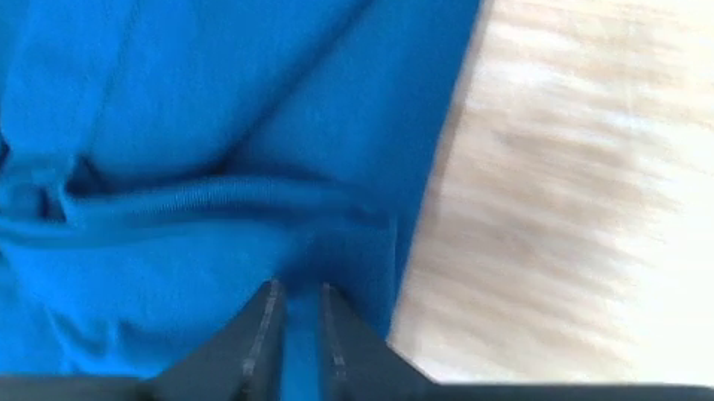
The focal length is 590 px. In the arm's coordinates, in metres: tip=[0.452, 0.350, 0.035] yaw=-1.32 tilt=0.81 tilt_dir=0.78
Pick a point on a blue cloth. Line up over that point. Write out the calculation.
Blue cloth: pixel (167, 85)
Spot straight below the gripper: (296, 297)
Gap right in the picture ~ -0.029 m
Gap up in the picture ~ 0.053 m
Picture right, in the arm's axes = (cos(yaw), sin(yaw)) = (cos(-1.32), sin(-1.32)) = (0.248, -0.969)
Picture up, in the arm's axes = (-sin(yaw), cos(yaw)) = (0.969, 0.248)
Move = gap right * picture right + gap up * picture up = -0.029 * (0.248, -0.969) + 0.053 * (0.969, 0.248) = (0.044, 0.041) m
Target = tip + move = (0.452, 0.350) + (0.044, 0.041) = (0.496, 0.391) m
Length of the move = sqrt(0.044**2 + 0.041**2) = 0.060 m
Lined up before the move (within 0.02 m)? 0.060 >= 0.02, so no
